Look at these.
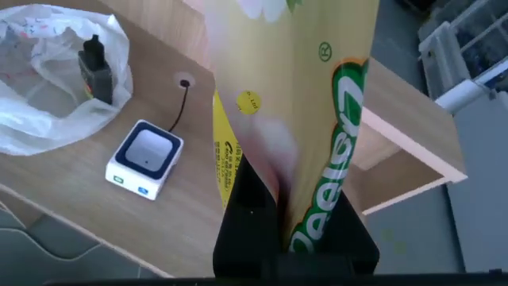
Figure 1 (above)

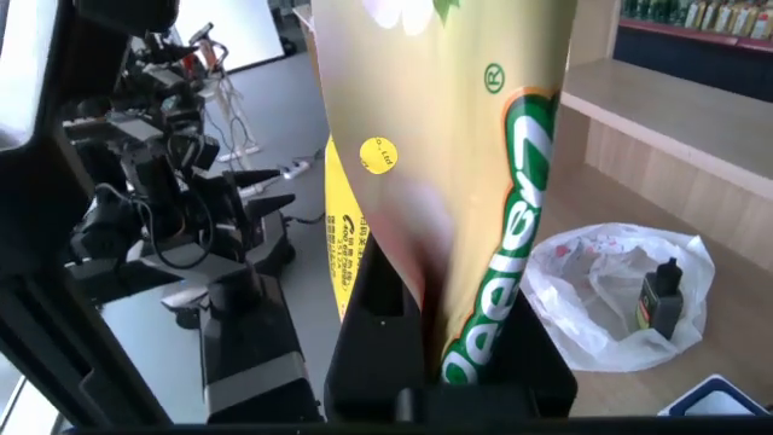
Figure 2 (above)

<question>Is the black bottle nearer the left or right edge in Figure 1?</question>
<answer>left</answer>
